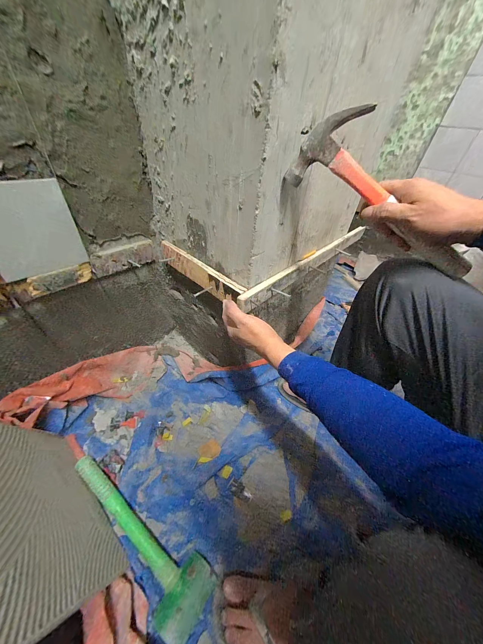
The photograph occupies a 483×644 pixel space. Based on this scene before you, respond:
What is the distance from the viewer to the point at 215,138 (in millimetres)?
332

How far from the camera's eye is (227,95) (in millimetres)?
293

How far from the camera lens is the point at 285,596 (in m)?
0.374

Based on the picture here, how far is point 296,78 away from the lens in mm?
272

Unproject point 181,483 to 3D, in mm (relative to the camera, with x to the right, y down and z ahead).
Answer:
(-137, 371, 503)

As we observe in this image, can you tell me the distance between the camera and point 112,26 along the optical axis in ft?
1.148

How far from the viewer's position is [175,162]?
417 millimetres

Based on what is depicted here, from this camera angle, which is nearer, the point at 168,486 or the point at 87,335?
the point at 168,486

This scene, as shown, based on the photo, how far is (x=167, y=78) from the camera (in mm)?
343

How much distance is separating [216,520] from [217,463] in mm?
105

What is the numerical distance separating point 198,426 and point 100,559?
29.1cm

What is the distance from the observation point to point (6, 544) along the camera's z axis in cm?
24.7

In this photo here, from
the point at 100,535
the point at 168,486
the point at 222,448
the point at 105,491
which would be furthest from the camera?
the point at 222,448

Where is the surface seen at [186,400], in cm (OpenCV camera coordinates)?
(-16.5, 23.4, 65.3)

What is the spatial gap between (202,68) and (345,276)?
1223 millimetres

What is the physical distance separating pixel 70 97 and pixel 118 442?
2.252 feet

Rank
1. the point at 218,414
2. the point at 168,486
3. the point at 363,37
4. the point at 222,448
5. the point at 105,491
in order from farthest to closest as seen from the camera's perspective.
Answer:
the point at 218,414, the point at 222,448, the point at 168,486, the point at 105,491, the point at 363,37

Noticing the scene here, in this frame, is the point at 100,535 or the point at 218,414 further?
the point at 218,414

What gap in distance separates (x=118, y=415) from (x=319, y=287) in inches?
29.26

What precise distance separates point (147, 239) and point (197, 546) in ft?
2.250

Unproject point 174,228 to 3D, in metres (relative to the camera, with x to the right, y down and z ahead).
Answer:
(-0.158, -0.221, 0.520)

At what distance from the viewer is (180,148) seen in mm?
392

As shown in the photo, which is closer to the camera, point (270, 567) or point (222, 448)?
point (270, 567)
